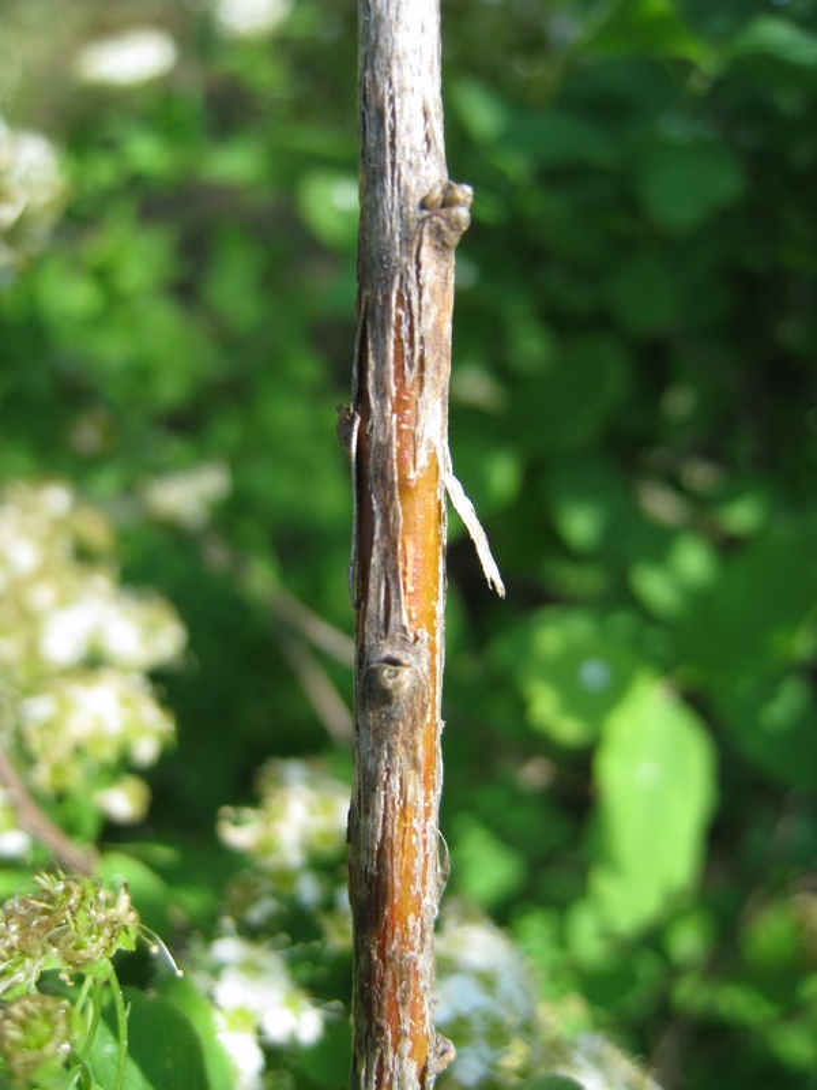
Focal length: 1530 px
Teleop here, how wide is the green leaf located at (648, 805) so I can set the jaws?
Roughly 1.6 centimetres
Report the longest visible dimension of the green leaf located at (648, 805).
Roughly 3.6 centimetres
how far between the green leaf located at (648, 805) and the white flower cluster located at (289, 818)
Roughly 6.0 centimetres
